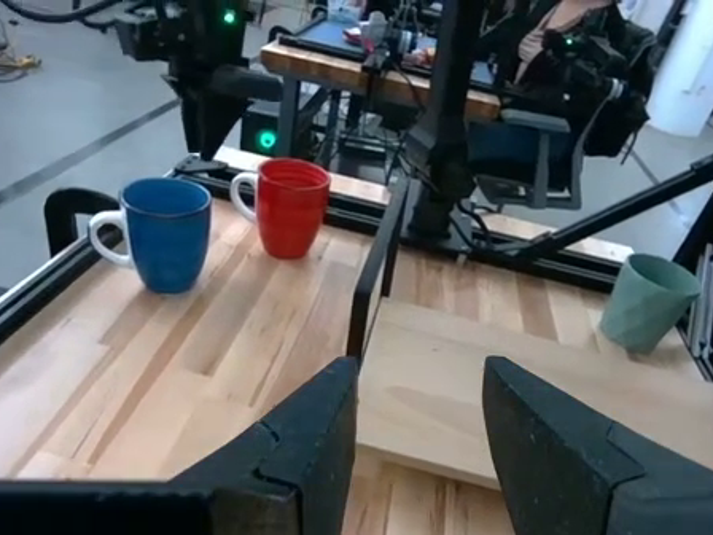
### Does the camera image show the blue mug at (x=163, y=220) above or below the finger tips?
Above

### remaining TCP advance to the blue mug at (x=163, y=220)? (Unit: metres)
Approx. 0.388 m

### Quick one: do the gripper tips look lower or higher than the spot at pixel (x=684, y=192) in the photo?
Lower

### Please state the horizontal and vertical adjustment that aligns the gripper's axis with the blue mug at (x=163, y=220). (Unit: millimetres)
Left: 219 mm; down: 49 mm

